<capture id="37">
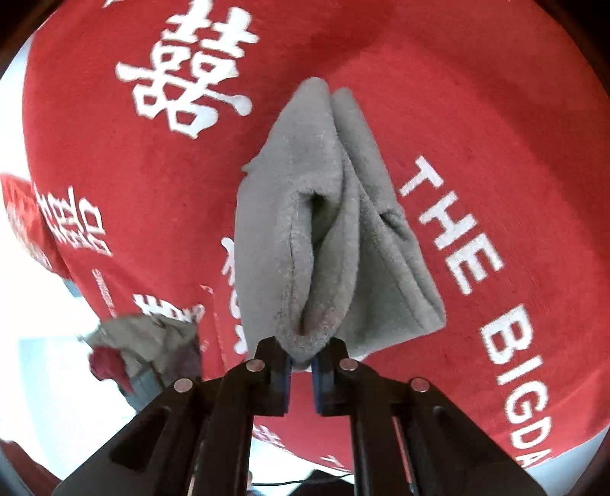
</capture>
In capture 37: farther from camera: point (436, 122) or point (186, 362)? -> point (186, 362)
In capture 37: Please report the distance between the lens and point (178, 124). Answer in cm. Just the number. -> 23.2
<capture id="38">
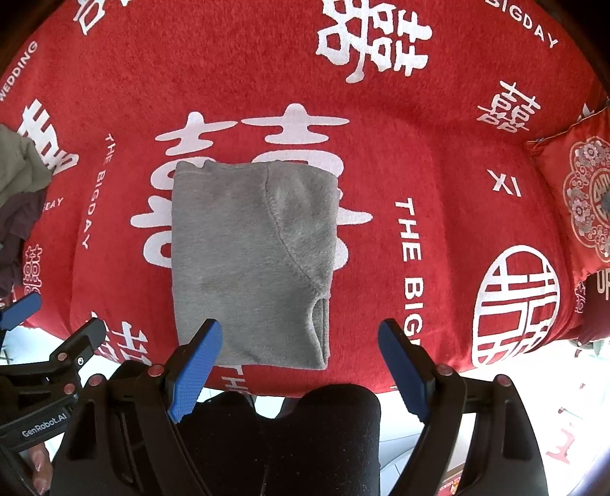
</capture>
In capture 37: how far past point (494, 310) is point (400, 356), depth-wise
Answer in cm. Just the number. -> 5.3
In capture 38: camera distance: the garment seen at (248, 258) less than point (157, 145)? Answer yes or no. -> Yes
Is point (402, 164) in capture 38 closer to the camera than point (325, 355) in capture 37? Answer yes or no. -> No
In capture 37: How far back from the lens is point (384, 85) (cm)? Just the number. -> 16.4
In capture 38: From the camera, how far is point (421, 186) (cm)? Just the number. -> 37.4
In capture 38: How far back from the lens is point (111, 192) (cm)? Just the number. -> 39.3
